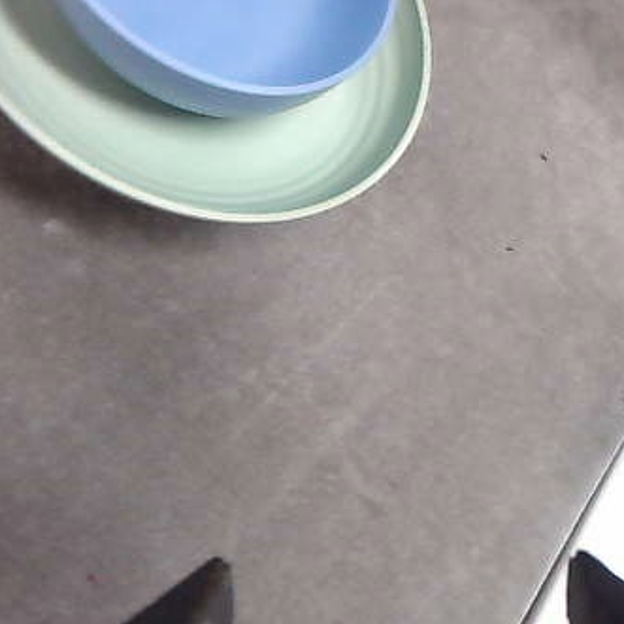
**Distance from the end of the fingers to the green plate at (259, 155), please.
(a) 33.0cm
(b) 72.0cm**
a

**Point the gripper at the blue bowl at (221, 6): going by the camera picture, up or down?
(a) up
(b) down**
a

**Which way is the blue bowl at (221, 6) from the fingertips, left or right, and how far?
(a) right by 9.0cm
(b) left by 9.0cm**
b

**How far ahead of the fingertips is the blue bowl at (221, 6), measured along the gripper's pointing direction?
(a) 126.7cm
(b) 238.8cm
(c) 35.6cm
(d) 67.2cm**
c

